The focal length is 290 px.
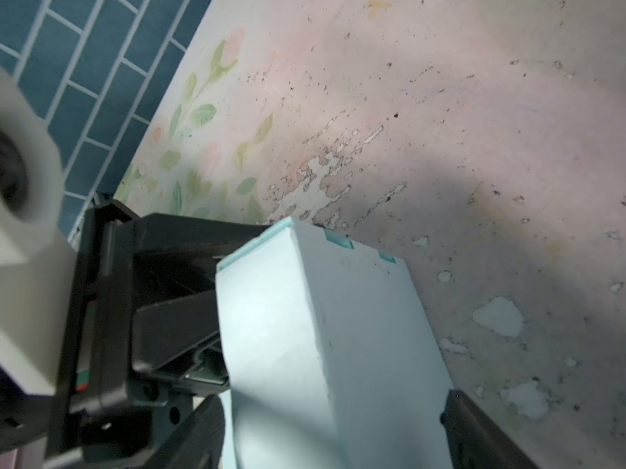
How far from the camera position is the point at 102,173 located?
20.18 inches

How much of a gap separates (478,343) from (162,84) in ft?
1.809

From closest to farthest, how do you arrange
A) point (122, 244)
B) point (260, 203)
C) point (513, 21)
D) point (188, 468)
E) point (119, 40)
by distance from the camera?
point (188, 468), point (122, 244), point (513, 21), point (260, 203), point (119, 40)

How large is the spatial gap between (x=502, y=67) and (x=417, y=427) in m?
0.184

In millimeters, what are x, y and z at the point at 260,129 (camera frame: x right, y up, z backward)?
(-49, 95, -290)

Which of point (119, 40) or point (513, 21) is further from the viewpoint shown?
point (119, 40)

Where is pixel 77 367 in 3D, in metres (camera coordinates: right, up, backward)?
(-0.079, -0.042, -0.104)

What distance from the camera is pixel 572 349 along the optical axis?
12.2 cm

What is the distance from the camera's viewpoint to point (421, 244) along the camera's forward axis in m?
0.172

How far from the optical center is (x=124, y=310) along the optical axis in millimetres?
109

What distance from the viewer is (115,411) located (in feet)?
0.315

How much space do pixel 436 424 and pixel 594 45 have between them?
0.188 metres

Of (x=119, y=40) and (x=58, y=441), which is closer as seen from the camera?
(x=58, y=441)

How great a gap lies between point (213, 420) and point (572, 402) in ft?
0.478

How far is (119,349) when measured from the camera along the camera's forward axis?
0.101m

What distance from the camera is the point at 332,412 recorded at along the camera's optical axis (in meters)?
0.073

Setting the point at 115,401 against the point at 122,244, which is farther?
the point at 122,244

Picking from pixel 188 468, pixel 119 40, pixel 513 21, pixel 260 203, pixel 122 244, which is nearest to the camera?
pixel 188 468

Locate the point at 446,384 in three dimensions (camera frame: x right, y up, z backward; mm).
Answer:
(67, -70, -141)

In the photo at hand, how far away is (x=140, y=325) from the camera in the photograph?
0.104 metres

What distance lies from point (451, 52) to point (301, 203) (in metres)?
0.141

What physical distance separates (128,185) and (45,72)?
159mm

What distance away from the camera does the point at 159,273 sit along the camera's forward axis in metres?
0.132
